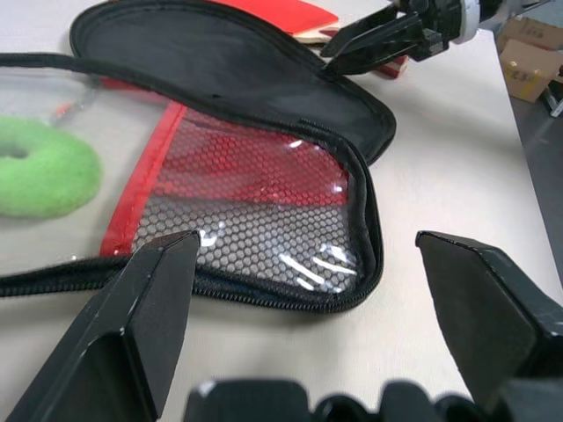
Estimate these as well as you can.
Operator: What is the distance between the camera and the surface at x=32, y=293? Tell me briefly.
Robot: About 124 mm from the camera.
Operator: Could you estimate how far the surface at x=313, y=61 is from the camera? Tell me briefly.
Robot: The depth is 322 mm.
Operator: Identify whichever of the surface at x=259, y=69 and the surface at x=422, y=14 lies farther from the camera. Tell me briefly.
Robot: The surface at x=259, y=69 is farther.
